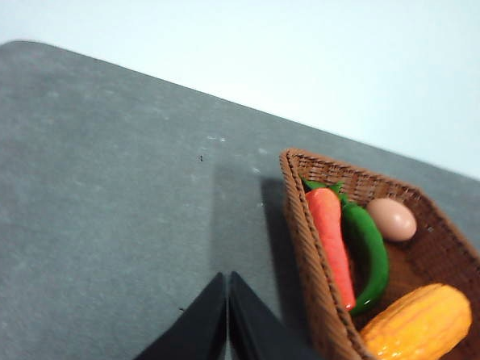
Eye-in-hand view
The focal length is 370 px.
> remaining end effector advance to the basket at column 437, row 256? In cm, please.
23.6 centimeters.
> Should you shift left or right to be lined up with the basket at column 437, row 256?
Right.
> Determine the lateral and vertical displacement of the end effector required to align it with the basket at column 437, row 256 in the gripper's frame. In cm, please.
22.0 centimeters to the right / 12.7 centimeters down.
